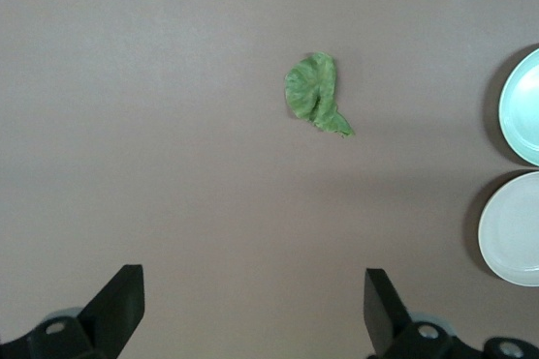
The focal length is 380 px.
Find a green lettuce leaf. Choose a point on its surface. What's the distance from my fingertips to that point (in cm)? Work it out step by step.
Where the fingertips would meet: at (254, 287), depth ≈ 16.4 cm
Green lettuce leaf: at (310, 80), depth ≈ 59.1 cm
Ahead = object depth − fingertip depth = 59.1 − 16.4 = 42.7 cm
Right of the fingertips ≈ 6.1 cm
Down from the fingertips ≈ -16.4 cm
Total distance = √(ahead² + right² + down²) = √(42.7² + 6.1² + (-16.4)²) = 46.1 cm
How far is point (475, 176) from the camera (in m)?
0.620
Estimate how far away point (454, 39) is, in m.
0.585
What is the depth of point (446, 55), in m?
0.589
